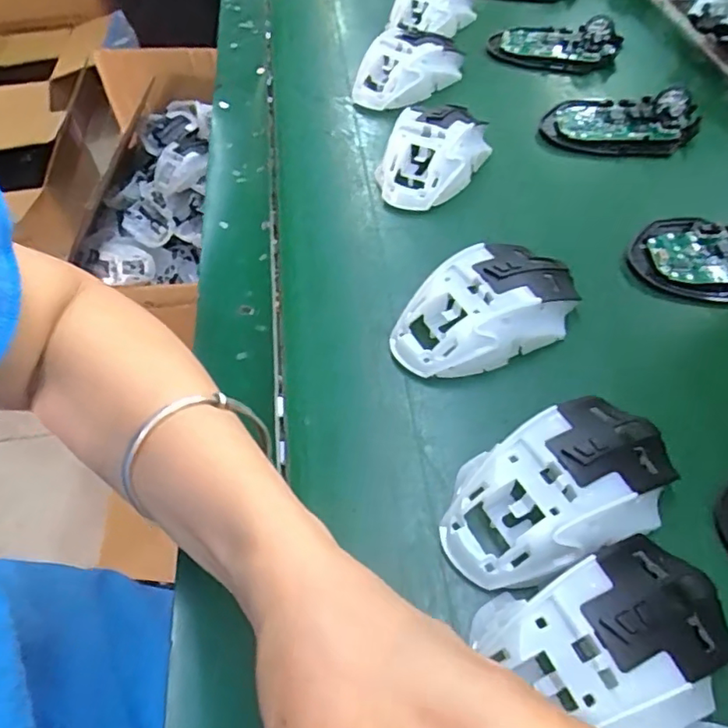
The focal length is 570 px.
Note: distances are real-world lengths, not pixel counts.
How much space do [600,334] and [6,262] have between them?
1.020ft

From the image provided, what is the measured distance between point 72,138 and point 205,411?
156.3cm

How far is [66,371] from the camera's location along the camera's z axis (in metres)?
0.261

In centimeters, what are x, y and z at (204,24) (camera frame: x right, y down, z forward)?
(-29.4, -62.7, 105.3)

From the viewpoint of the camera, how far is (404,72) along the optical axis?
1.592 ft

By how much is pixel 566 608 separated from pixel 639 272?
0.759 feet

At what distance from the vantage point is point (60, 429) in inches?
10.56

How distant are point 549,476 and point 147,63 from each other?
3.252 feet

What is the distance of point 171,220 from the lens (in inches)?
35.15

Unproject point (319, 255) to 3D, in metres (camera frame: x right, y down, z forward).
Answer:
(-0.031, -0.078, 0.407)

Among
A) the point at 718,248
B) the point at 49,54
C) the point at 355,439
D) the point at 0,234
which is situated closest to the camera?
the point at 0,234

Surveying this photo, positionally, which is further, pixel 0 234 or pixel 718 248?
pixel 718 248

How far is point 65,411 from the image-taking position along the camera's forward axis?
26.4 cm

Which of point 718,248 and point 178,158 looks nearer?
point 718,248

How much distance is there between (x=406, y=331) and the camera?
33.4 centimetres

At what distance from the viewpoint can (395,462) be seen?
0.976 feet

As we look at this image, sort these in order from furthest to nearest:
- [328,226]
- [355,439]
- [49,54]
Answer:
[49,54], [328,226], [355,439]

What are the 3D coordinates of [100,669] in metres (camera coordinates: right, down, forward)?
(-0.162, 0.187, 0.350)

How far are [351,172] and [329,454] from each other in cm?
24.8

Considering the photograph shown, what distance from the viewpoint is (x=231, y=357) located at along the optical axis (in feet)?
1.124

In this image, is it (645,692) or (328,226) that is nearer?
(645,692)

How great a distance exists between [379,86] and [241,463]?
40.2cm

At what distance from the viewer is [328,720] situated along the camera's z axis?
0.443ft
